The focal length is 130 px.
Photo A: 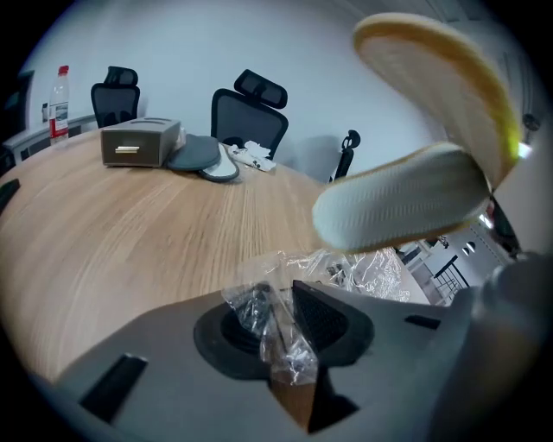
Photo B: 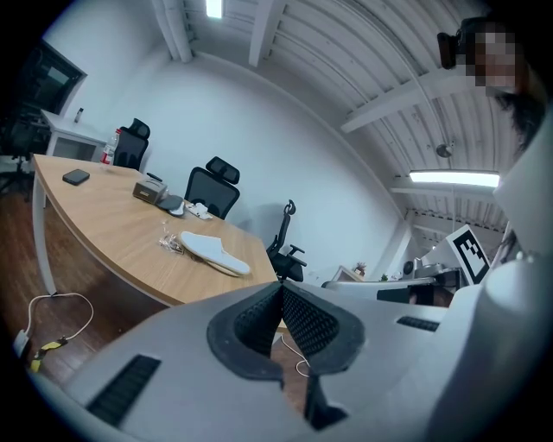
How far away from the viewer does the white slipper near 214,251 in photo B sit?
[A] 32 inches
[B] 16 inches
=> B
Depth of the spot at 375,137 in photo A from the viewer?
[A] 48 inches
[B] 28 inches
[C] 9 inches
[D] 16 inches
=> A
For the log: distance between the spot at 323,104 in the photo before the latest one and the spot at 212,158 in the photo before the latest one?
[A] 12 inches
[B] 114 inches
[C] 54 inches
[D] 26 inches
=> C
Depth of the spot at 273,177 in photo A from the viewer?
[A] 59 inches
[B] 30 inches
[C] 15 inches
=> C
